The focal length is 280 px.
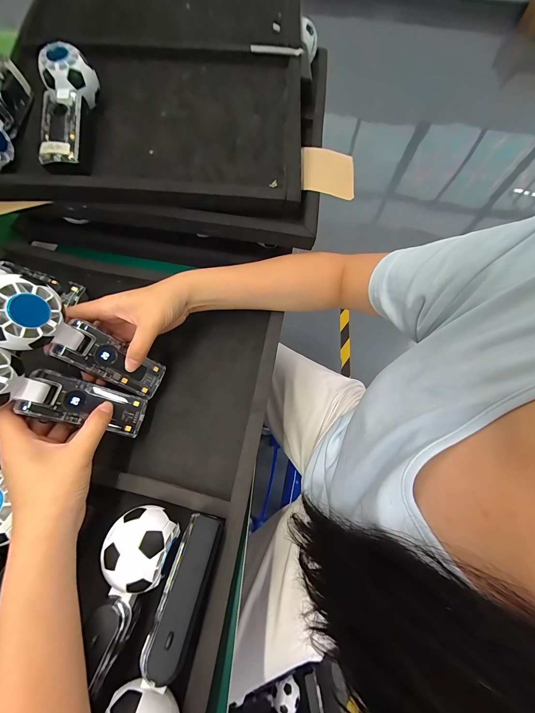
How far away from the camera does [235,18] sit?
1.511 feet

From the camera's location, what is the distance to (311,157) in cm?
45.4

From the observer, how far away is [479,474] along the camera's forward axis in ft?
0.553

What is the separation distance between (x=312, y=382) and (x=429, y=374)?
1.176ft

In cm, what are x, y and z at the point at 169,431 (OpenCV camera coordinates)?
(-11.9, 9.0, 33.5)

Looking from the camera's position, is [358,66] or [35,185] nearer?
[35,185]

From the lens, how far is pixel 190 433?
1.095 feet

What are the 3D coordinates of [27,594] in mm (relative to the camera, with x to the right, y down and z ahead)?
(-159, 158, 185)

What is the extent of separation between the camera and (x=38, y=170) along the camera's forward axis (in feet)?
1.132

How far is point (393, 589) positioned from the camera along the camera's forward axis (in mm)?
229

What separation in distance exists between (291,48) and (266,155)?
0.191 m

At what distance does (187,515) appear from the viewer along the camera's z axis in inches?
11.16

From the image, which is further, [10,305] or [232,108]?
[232,108]

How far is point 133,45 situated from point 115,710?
0.757m

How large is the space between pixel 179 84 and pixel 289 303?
0.383 m

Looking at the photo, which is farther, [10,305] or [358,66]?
[358,66]

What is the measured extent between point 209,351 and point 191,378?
4.3 cm

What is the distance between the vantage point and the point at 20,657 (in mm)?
171

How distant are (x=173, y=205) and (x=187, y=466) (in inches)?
12.59

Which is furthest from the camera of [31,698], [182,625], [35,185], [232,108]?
[232,108]

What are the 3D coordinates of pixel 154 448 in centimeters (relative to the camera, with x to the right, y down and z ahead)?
(-13.2, 10.8, 32.6)

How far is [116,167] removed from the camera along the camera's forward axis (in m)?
0.365

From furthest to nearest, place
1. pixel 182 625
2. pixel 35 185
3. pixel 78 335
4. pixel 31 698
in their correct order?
1. pixel 35 185
2. pixel 78 335
3. pixel 182 625
4. pixel 31 698
